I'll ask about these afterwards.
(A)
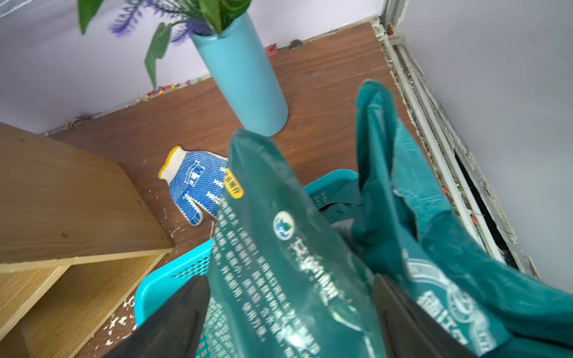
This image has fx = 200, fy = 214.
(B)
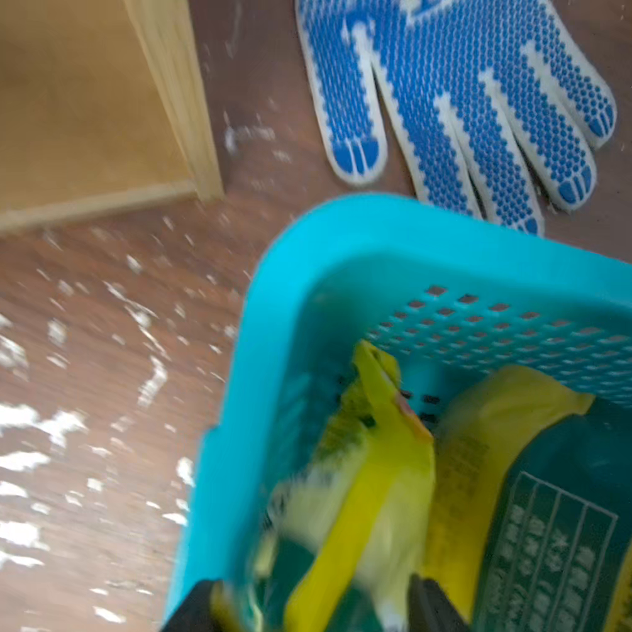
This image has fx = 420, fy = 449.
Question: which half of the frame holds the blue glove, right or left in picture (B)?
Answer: Right.

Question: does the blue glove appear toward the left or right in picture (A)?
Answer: Left.

